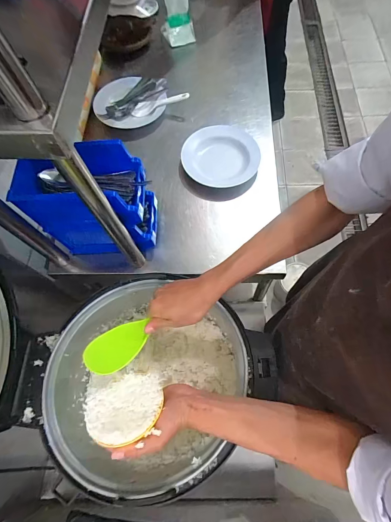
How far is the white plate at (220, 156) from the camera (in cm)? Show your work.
Edges: (180, 156), (260, 156)
Real span parallel to the image plane: about 23.4 cm
Span in the image = 260 - 180 = 80 px
Focal length: about 280 px
Distance = focal length * real span / span in the image = 280 * 23.4 / 80 = 81.9 cm
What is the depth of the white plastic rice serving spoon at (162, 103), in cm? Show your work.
Edges: (131, 113), (189, 94)
Real span parallel to the image plane: about 19.5 cm
Span in the image = sqrt((189 - 131)^2 + (113 - 94)^2) = 61 px
Distance = focal length * real span / span in the image = 280 * 19.5 / 61 = 89.5 cm
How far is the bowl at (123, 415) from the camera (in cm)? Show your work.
Edges: (82, 407), (162, 407)
Real span parallel to the image plane: about 11.4 cm
Span in the image = 162 - 82 = 80 px
Distance = focal length * real span / span in the image = 280 * 11.4 / 80 = 39.9 cm
